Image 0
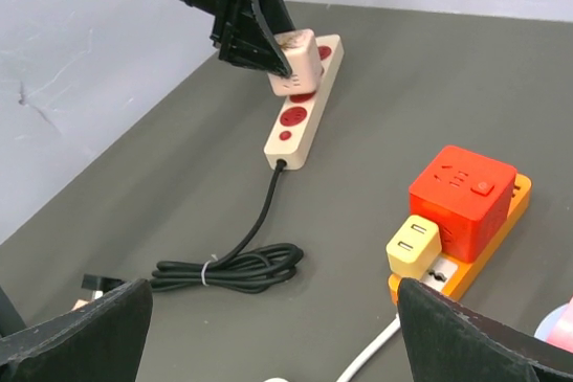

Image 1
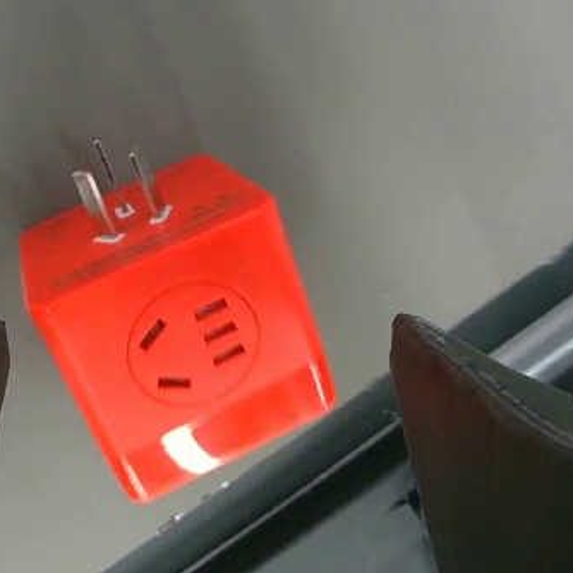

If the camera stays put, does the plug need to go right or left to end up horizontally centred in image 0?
Left.
